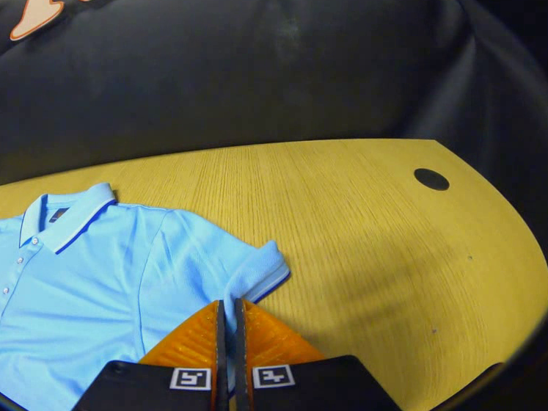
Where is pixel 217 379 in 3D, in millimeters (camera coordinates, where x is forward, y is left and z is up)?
(65, 17, -77)

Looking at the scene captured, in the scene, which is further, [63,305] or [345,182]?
[345,182]

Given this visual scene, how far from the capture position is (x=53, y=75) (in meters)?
0.183

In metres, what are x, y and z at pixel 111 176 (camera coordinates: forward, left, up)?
(0.304, 0.253, 0.052)

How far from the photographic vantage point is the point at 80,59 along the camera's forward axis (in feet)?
0.612

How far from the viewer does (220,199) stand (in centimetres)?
25.5

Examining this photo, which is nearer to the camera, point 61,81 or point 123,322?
point 123,322

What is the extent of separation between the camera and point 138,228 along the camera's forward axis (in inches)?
8.40

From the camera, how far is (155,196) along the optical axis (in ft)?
0.852

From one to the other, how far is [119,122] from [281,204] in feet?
0.948

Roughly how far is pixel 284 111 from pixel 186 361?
366 millimetres

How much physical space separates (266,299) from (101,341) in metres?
0.134

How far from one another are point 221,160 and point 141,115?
0.493 feet

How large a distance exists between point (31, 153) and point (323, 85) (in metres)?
0.555

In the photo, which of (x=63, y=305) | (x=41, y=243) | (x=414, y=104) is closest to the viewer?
(x=63, y=305)

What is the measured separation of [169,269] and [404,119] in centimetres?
49.2

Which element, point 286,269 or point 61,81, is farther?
point 61,81

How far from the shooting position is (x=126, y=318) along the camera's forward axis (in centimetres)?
13.4

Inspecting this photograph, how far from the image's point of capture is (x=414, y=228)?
8.64 inches

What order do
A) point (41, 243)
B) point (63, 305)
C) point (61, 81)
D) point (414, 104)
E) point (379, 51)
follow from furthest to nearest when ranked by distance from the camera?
point (414, 104) > point (379, 51) > point (61, 81) > point (41, 243) > point (63, 305)

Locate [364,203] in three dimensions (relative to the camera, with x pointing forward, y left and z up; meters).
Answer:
(0.252, -0.103, 0.002)

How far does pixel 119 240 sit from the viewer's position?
19.9 cm

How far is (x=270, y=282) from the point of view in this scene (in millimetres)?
165
